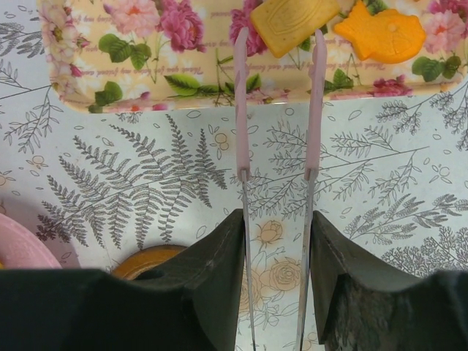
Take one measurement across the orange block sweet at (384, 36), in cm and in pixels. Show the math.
Physical size ≈ 6.0 cm
Endpoints: (338, 23), (421, 47)
Apparent size = √((421 − 338)² + (47 − 23)²) = 86 px
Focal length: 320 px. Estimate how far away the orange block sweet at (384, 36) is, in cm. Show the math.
Distance = focal length × physical size / apparent size = 320 × 6.0 / 86 = 22.3 cm
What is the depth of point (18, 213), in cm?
24.3
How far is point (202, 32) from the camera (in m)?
0.225
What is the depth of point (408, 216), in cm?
25.8
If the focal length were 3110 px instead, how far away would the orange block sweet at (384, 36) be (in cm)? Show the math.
Distance = focal length × physical size / apparent size = 3110 × 6.0 / 86 = 217.0 cm
